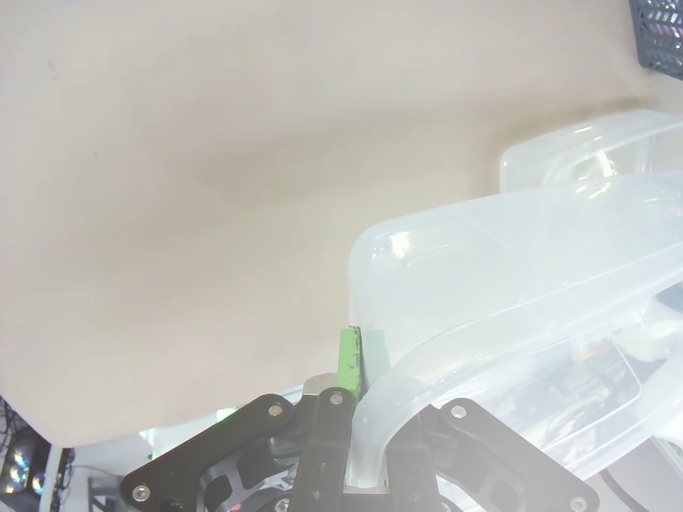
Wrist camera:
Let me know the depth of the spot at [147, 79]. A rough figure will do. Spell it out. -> Two hundred fifty-three millimetres.
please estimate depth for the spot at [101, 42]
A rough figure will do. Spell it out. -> Two hundred twenty-six millimetres.
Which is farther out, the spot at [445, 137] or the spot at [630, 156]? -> The spot at [630, 156].
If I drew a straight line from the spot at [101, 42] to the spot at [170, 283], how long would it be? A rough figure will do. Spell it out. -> Two hundred twenty-nine millimetres.
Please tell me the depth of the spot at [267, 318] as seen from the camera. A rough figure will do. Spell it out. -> Three hundred ninety-seven millimetres.
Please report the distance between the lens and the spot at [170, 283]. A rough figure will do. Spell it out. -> Three hundred forty-seven millimetres.
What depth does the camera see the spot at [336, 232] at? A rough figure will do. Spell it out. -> Three hundred sixty-six millimetres.
